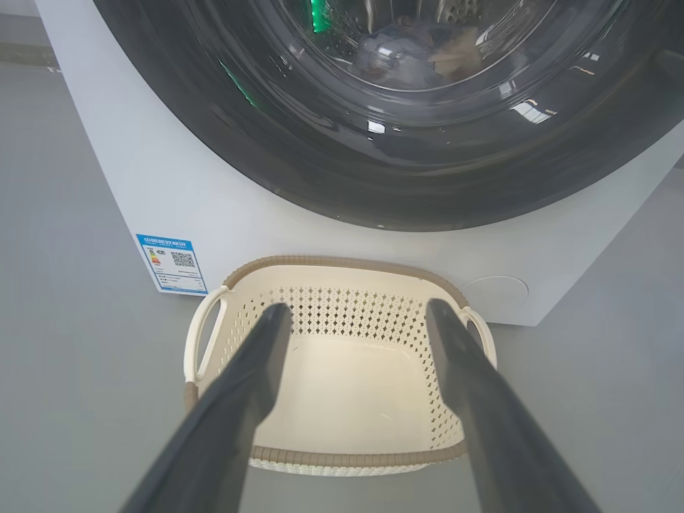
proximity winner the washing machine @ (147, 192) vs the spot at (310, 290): washing machine @ (147, 192)
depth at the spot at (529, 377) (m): 0.480
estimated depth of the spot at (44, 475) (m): 0.363
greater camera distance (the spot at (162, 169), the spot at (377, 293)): spot at (377, 293)
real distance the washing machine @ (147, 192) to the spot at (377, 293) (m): 0.287
